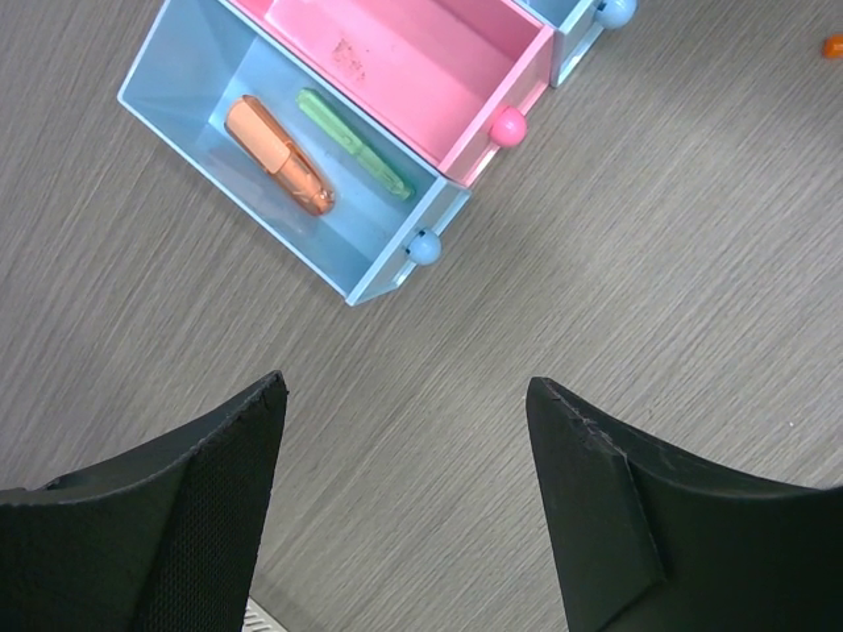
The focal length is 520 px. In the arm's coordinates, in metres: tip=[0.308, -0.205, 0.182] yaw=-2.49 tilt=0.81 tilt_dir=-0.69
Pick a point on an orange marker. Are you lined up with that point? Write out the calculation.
Orange marker: at (250, 121)
Going straight down, the gripper lands at: (478, 324)
Gap right in the picture ≈ -0.134 m
Gap up in the picture ≈ 0.121 m
Picture right, in the arm's axes = (cos(yaw), sin(yaw)) = (cos(-2.49), sin(-2.49)) = (-0.795, -0.606)
Picture up, in the arm's axes = (-sin(yaw), cos(yaw)) = (0.606, -0.795)
Move = gap right * picture right + gap up * picture up = -0.134 * (-0.795, -0.606) + 0.121 * (0.606, -0.795) = (0.180, -0.015) m
Target = tip + move = (0.308, -0.205) + (0.180, -0.015) = (0.488, -0.220) m
Distance to move = sqrt(0.180^2 + (-0.015)^2) = 0.181 m
Lined up (within 0.02 m)? 0.181 >= 0.02, so no
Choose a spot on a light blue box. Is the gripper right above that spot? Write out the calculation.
Light blue box: at (203, 55)
Going straight down, the gripper lands at: (478, 324)
Gap right in the picture ≈ -0.150 m
Gap up in the picture ≈ 0.153 m
Picture right, in the arm's axes = (cos(yaw), sin(yaw)) = (cos(-2.49), sin(-2.49)) = (-0.795, -0.606)
Picture up, in the arm's axes = (-sin(yaw), cos(yaw)) = (0.606, -0.795)
Move = gap right * picture right + gap up * picture up = -0.150 * (-0.795, -0.606) + 0.153 * (0.606, -0.795) = (0.212, -0.031) m
Target = tip + move = (0.308, -0.205) + (0.212, -0.031) = (0.520, -0.236) m
Distance to move = sqrt(0.212^2 + (-0.031)^2) = 0.214 m
Lined up (within 0.02 m)? 0.214 >= 0.02, so no
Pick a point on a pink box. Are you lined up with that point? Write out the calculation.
Pink box: at (449, 71)
Going straight down, the gripper lands at: (478, 324)
Gap right in the picture ≈ -0.016 m
Gap up in the picture ≈ 0.146 m
Picture right, in the arm's axes = (cos(yaw), sin(yaw)) = (cos(-2.49), sin(-2.49)) = (-0.795, -0.606)
Picture up, in the arm's axes = (-sin(yaw), cos(yaw)) = (0.606, -0.795)
Move = gap right * picture right + gap up * picture up = -0.016 * (-0.795, -0.606) + 0.146 * (0.606, -0.795) = (0.101, -0.106) m
Target = tip + move = (0.308, -0.205) + (0.101, -0.106) = (0.409, -0.311) m
Distance to move = sqrt(0.101^2 + (-0.106)^2) = 0.146 m
Lined up (within 0.02 m)? 0.146 >= 0.02, so no
